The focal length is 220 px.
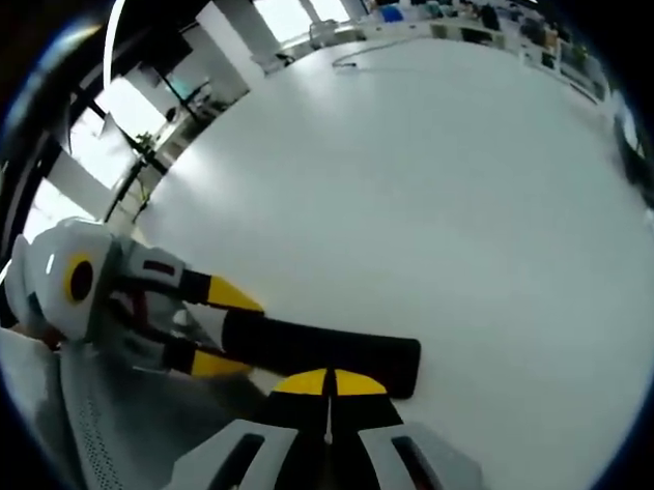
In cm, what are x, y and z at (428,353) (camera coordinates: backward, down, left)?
(-11.3, 6.6, -6.3)

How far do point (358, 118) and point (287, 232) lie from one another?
0.194 metres

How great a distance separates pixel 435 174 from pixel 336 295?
0.140 metres

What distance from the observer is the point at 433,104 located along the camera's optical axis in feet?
0.774

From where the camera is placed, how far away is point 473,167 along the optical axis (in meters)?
0.166

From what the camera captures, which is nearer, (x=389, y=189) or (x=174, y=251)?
(x=389, y=189)

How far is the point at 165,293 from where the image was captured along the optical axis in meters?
0.129

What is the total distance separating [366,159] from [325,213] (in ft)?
0.258

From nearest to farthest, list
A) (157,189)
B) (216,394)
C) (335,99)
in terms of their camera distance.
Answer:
(216,394), (335,99), (157,189)

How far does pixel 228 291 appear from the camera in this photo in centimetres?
14.8

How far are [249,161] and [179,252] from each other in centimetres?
17.6

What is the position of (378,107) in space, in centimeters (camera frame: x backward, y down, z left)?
(-26.8, -20.3, -7.4)

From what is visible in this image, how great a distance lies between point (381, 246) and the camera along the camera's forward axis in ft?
0.532

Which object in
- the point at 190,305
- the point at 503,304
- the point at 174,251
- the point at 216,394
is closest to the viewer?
the point at 503,304

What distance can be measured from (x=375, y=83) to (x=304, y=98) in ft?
0.490

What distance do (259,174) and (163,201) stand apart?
357 millimetres

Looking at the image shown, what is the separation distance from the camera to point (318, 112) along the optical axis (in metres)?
0.320

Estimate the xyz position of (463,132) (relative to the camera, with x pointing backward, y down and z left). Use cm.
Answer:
(-19.2, -13.4, -15.5)

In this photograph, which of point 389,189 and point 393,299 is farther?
point 389,189

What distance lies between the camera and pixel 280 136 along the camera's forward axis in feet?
1.047

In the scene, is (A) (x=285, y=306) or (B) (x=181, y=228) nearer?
(A) (x=285, y=306)

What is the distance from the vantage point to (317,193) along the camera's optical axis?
0.216 m

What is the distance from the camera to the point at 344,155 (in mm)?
232
